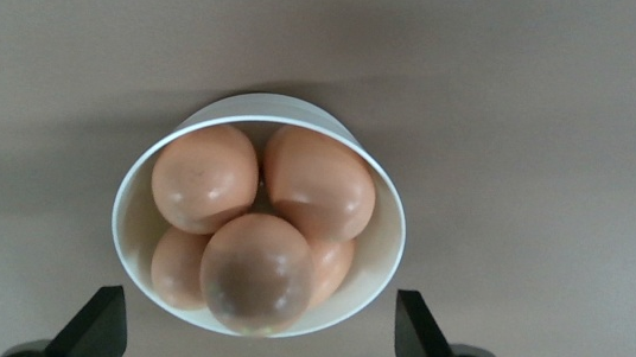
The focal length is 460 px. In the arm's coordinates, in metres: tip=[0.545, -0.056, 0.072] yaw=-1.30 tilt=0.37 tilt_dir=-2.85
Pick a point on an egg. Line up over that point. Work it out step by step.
Egg: at (205, 171)
Spot straight below the gripper: (264, 299)
Offset right in the picture ≈ -0.021 m
Offset up in the picture ≈ 0.038 m
Picture right, in the arm's axes = (cos(yaw), sin(yaw)) = (cos(-1.30), sin(-1.30)) = (0.267, -0.964)
Picture up, in the arm's axes = (-sin(yaw), cos(yaw)) = (0.964, 0.267)
Move = offset right × picture right + offset up × picture up = -0.021 × (0.267, -0.964) + 0.038 × (0.964, 0.267) = (0.031, 0.030) m
Target = tip + move = (0.545, -0.056) + (0.031, 0.030) = (0.576, -0.026) m
Distance to move = √(0.031² + 0.030²) = 0.043 m
Lined up already (within 0.02 m)? 0.043 ≥ 0.02, so no
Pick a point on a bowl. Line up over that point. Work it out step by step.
Bowl: at (259, 113)
Spot straight below the gripper: (264, 299)
Offset right in the picture ≈ -0.001 m
Offset up in the picture ≈ 0.057 m
Picture right, in the arm's axes = (cos(yaw), sin(yaw)) = (cos(-1.30), sin(-1.30)) = (0.267, -0.964)
Picture up, in the arm's axes = (-sin(yaw), cos(yaw)) = (0.964, 0.267)
Move = offset right × picture right + offset up × picture up = -0.001 × (0.267, -0.964) + 0.057 × (0.964, 0.267) = (0.055, 0.016) m
Target = tip + move = (0.545, -0.056) + (0.055, 0.016) = (0.600, -0.040) m
Distance to move = √(0.055² + 0.016²) = 0.057 m
Lined up already (within 0.02 m)? 0.057 ≥ 0.02, so no
